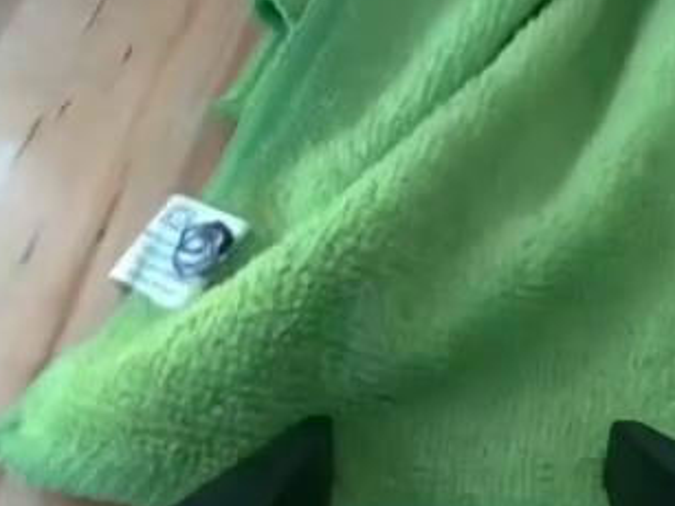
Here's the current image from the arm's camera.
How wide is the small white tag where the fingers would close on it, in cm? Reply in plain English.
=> About 1.8 cm across.
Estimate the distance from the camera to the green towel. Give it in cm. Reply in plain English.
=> Around 12.4 cm.
